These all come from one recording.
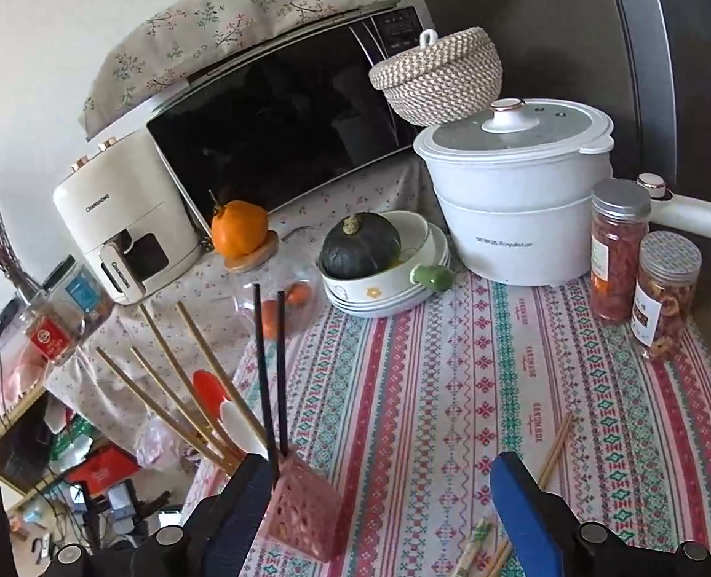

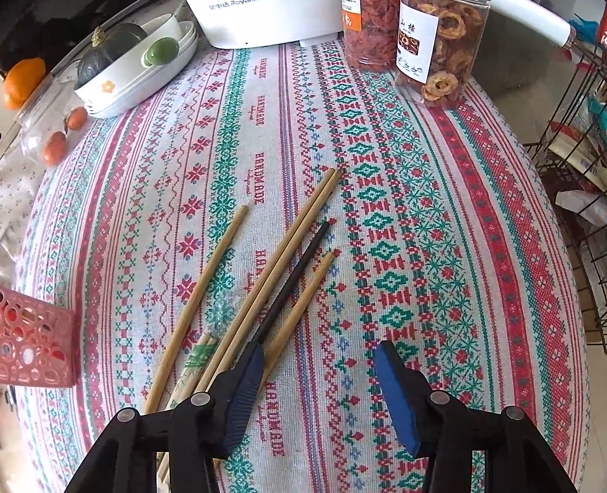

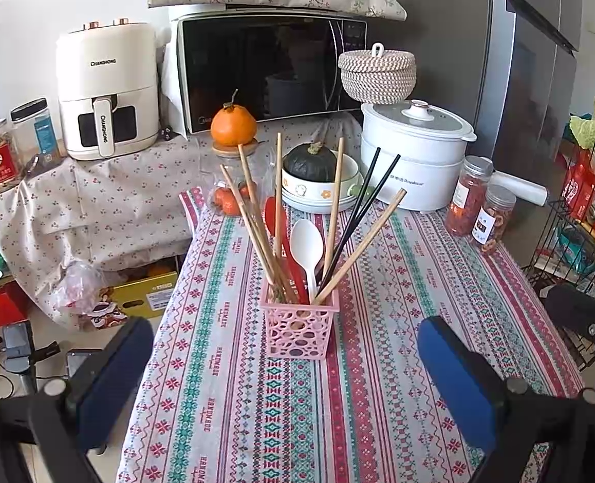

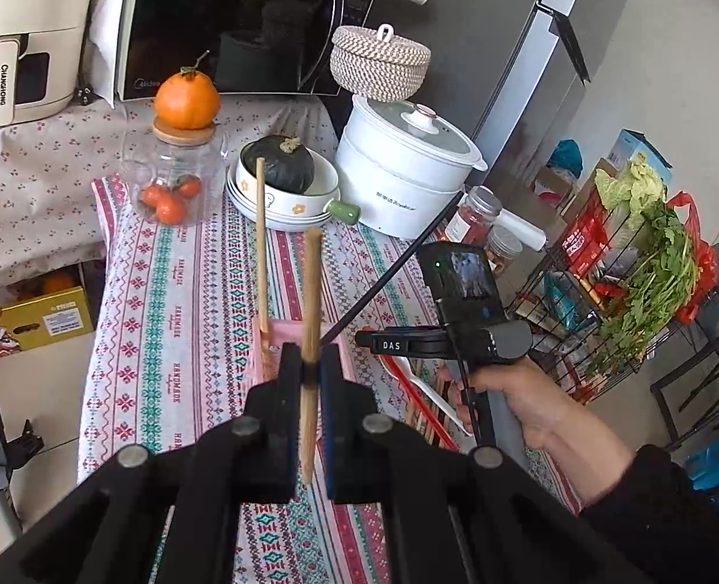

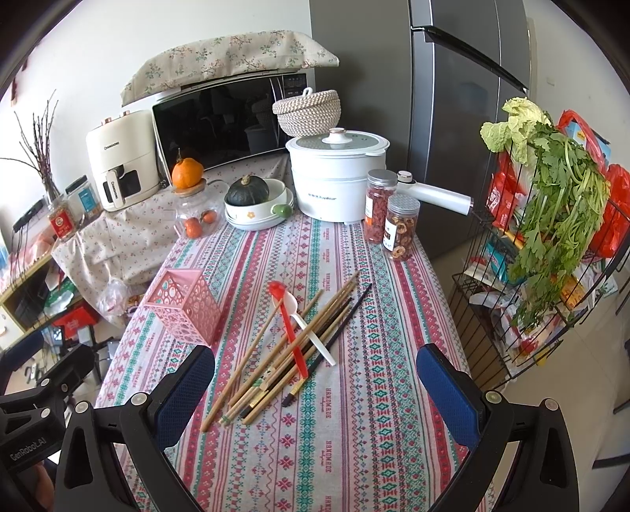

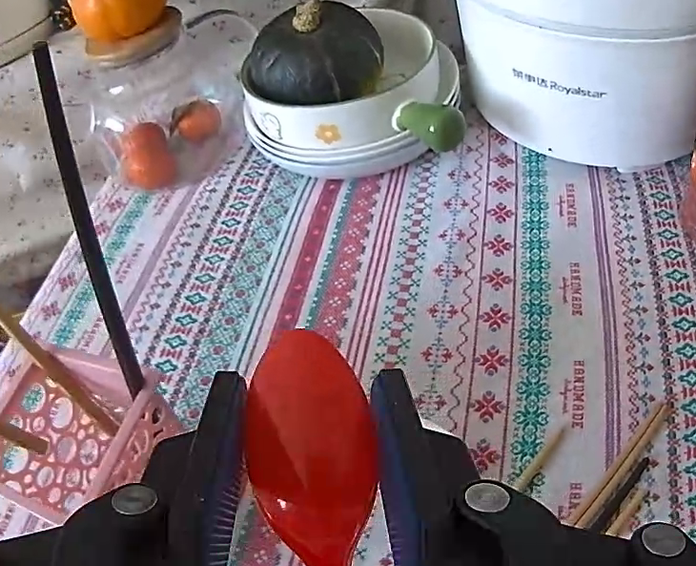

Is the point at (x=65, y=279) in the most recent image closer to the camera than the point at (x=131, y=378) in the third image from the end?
Nope
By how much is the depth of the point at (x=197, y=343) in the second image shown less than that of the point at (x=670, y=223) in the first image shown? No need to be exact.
17cm
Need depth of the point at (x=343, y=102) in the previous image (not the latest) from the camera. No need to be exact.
Approx. 70cm
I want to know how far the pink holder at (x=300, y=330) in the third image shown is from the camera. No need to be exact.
Approx. 32cm
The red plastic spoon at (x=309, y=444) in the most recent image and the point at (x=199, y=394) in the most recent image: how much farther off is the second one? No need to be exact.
Approx. 23cm
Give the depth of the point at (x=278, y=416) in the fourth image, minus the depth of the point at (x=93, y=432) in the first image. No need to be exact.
-61cm
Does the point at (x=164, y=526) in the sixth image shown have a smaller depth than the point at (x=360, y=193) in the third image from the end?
Yep
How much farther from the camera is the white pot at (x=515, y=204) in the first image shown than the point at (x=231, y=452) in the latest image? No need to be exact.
25cm
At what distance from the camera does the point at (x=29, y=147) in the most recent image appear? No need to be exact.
Approx. 58cm
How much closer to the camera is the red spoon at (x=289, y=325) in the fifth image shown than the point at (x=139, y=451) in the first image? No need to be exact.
27cm
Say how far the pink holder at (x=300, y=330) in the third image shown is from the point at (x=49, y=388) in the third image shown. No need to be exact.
Approx. 28cm
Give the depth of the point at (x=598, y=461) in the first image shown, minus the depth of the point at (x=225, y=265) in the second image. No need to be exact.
9cm
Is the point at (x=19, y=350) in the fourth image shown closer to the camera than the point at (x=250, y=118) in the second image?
Nope
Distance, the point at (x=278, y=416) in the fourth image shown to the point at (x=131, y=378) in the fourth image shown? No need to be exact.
Approx. 28cm
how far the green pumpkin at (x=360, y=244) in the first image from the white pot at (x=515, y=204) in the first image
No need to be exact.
Approx. 18cm
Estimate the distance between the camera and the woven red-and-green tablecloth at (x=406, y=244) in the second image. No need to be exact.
Approx. 13cm
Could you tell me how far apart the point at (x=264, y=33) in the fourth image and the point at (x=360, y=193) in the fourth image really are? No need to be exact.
Approx. 31cm
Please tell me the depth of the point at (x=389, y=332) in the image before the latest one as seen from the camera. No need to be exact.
Approx. 34cm
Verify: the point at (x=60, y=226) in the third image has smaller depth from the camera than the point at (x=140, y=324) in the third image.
Nope
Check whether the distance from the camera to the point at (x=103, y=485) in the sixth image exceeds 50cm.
Nope
